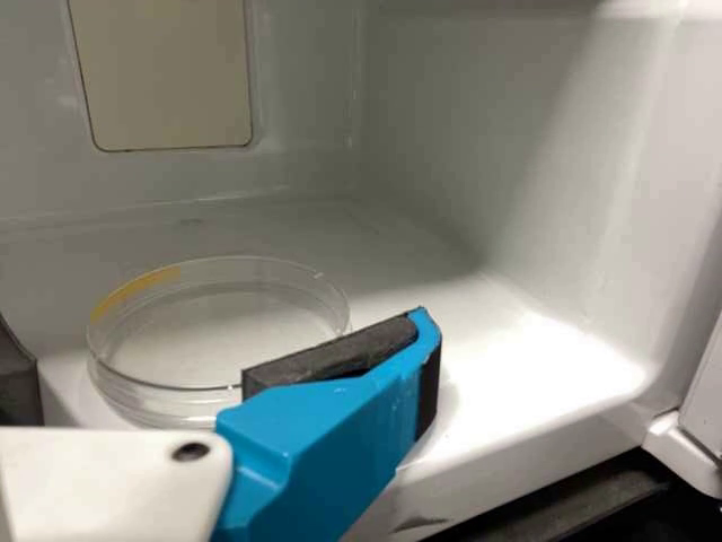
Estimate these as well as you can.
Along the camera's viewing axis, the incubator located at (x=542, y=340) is 8.8 in out.
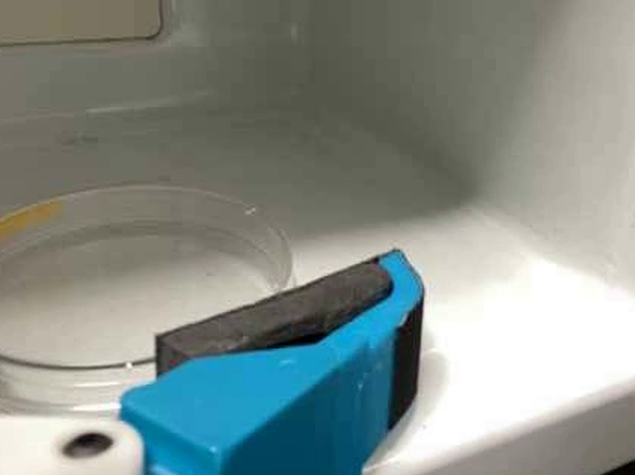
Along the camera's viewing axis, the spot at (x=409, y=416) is 6.9 in out.
